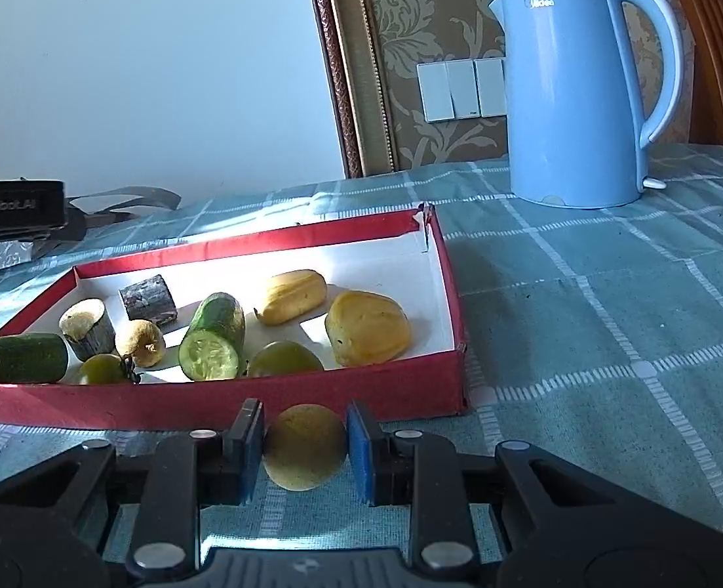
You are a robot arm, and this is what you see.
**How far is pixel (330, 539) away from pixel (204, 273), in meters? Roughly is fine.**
That's roughly 0.27 meters.

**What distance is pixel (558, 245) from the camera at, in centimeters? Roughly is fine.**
37 centimeters or so.

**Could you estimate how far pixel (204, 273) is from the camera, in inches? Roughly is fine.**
Its depth is about 15 inches.

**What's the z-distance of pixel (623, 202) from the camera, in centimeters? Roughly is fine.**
44 centimeters or so.

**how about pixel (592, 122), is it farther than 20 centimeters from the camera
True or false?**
true

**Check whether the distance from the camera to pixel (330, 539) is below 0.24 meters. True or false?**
true

